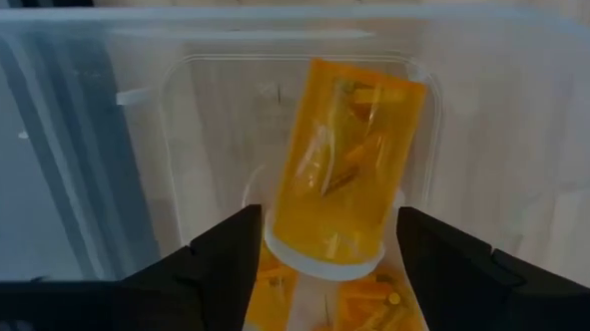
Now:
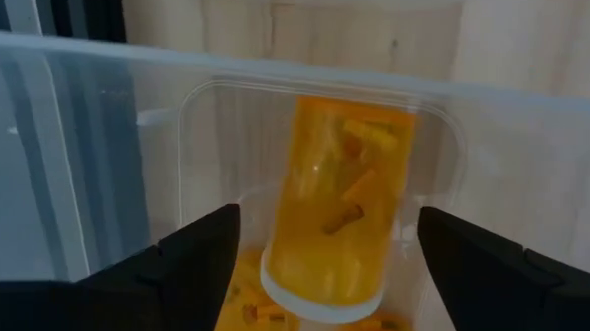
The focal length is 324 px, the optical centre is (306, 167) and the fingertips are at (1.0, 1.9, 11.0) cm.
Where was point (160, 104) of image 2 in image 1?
[139, 83]
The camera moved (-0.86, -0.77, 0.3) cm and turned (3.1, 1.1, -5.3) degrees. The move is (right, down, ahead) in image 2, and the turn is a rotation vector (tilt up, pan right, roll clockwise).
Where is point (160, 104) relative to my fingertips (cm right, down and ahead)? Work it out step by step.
In image 1: (139, 83)
Lens distortion: small
Without the rotation = (139, 83) rotated by (-3.1, -1.1, 5.3) degrees = (141, 86)
Parallax in x = 141 − 160 = -19 px
Pixels from centre = 141 − 306 = -165 px
Depth = (focal length × move right − pixels from centre × move ahead) ÷ parallax = (324 × (-0.86) − (-165) × 0.3) ÷ (-19) = (-278.64 − (-49.5)) ÷ (-19) = -229.14 ÷ (-19) = 12.1 cm
Right of the camera = (x − centre x) × depth ÷ focal length = (160 − 306) × 12.1 ÷ 324 = -5.5 cm
Down from the camera = (y − centre y) × depth ÷ focal length = (104 − 167) × 12.1 ÷ 324 = -2.4 cm
From the fingertips = (right, down, depth) − fingertips = (-5.5, -2.4, 12.1) − (1.0, 1.9, 11.0) = (-6.5, -4.3, 1.1) cm
Is that point where the fingertips would close? no
